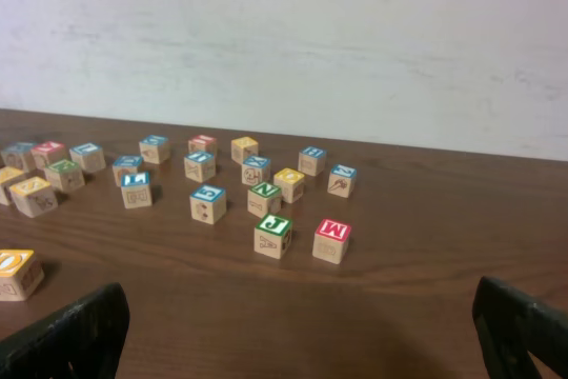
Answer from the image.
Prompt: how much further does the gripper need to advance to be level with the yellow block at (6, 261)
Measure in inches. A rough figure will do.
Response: 6in

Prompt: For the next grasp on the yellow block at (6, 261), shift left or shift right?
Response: left

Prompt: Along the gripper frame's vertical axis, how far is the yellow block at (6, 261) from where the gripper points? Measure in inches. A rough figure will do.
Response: down: 4in

